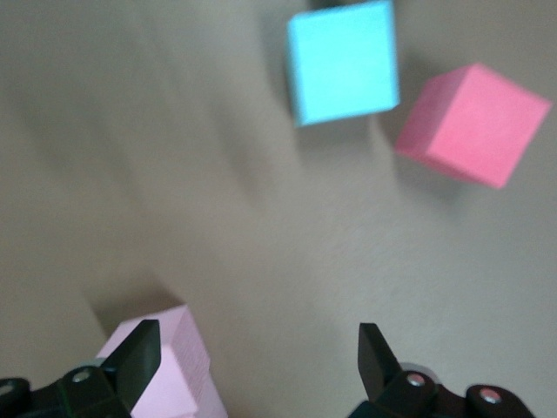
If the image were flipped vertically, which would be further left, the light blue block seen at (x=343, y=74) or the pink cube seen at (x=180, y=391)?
The pink cube.
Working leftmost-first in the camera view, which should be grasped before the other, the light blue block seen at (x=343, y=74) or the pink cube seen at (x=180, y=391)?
The pink cube.
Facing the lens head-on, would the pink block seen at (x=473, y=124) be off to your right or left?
Left.
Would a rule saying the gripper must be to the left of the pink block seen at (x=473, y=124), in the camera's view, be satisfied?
Yes.
